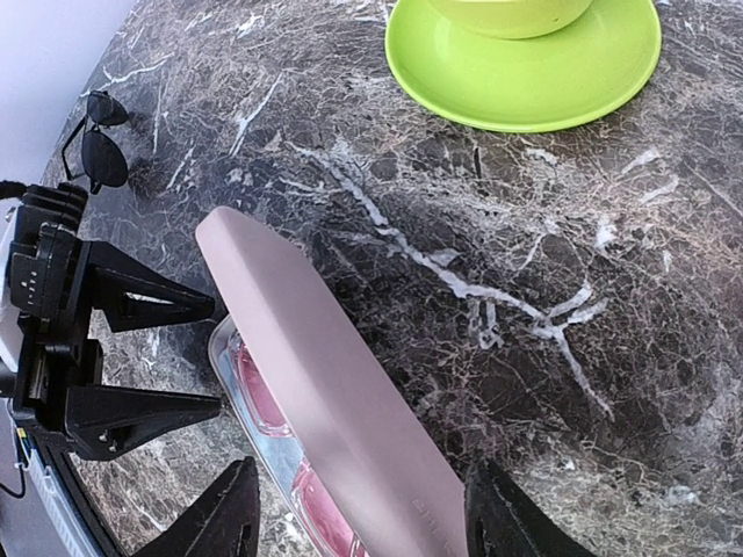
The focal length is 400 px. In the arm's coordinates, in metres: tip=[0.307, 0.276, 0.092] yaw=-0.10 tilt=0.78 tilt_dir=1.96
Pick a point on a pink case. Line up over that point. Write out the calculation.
Pink case: at (383, 470)
Going straight down, the gripper lands at: (371, 475)
Offset right in the image ≈ 0.002 m
Offset up in the image ≈ 0.000 m
Image right, in the arm's axes = (cos(yaw), sin(yaw)) = (cos(-0.10), sin(-0.10)) = (0.995, -0.100)
Image up, in the arm's axes = (-sin(yaw), cos(yaw)) = (0.100, 0.995)
Move = offset right × image right + offset up × image up = 0.002 × (0.995, -0.100) + 0.000 × (0.100, 0.995) = (0.002, 0.000) m
Goal = tip + move = (0.307, 0.276) + (0.002, 0.000) = (0.309, 0.276) m
Length of the move = √(0.002² + 0.000²) = 0.002 m
Lined up before the move (within 0.02 m)? 0.002 < 0.02, so yes
